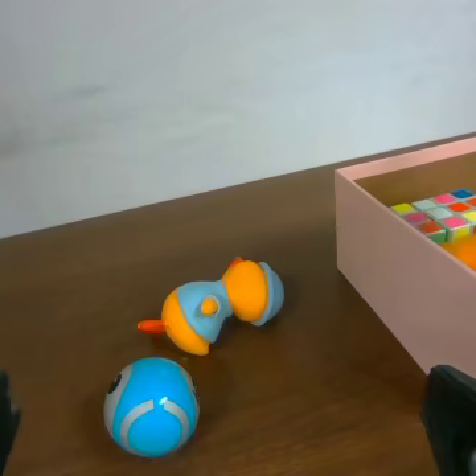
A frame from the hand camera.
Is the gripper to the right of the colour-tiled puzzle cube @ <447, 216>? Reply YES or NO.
NO
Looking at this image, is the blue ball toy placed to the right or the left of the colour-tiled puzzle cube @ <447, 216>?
left
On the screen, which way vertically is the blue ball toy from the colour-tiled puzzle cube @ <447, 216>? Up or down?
down
